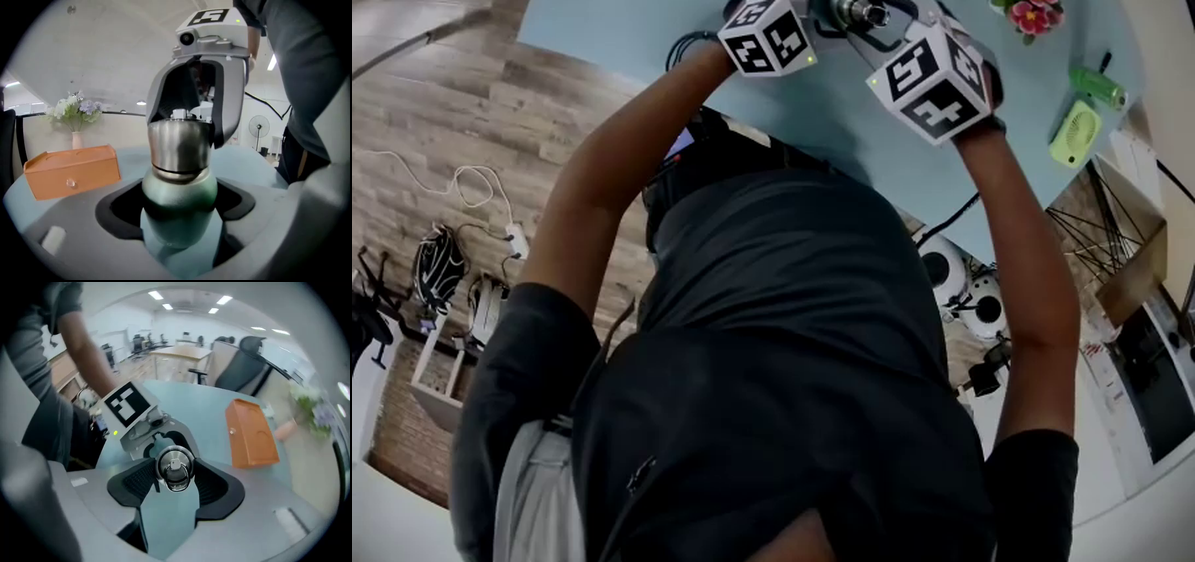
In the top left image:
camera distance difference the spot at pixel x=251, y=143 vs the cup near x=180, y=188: 2503 mm
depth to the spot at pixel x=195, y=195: 65 mm
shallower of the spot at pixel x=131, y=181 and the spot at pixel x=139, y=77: the spot at pixel x=131, y=181
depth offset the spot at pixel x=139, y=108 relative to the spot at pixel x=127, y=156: 4731 mm
